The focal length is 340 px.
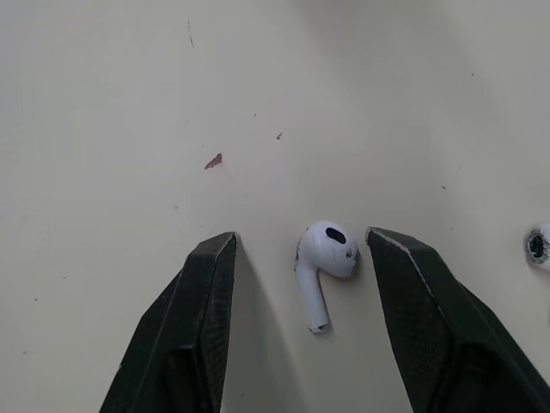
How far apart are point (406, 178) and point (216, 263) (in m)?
0.071

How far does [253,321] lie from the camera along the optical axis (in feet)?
0.326

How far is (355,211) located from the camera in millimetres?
107

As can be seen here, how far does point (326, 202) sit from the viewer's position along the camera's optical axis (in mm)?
108

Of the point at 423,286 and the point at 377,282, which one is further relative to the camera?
the point at 377,282

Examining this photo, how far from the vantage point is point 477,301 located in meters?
0.065

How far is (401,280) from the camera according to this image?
0.255ft

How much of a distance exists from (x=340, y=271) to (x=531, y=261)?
0.065 m

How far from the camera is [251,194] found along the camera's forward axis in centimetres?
10.8

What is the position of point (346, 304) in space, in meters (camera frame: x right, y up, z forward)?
(0.021, -0.029, 0.100)

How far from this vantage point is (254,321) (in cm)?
9.9

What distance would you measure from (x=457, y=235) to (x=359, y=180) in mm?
36

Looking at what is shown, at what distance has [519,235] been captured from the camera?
0.359 feet

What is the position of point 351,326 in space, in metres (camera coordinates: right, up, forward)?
(0.022, -0.035, 0.099)

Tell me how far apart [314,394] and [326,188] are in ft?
0.201

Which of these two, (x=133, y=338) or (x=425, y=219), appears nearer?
(x=133, y=338)

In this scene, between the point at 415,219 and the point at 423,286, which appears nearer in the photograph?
the point at 423,286

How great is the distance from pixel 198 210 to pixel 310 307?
46 millimetres

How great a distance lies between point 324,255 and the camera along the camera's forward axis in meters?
0.096

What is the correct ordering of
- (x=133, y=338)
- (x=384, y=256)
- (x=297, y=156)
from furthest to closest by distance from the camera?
(x=297, y=156) → (x=384, y=256) → (x=133, y=338)

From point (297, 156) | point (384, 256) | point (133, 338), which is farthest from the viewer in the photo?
point (297, 156)

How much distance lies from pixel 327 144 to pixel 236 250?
4.6cm

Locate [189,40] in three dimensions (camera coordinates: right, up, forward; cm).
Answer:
(-3.1, 6.1, 12.1)
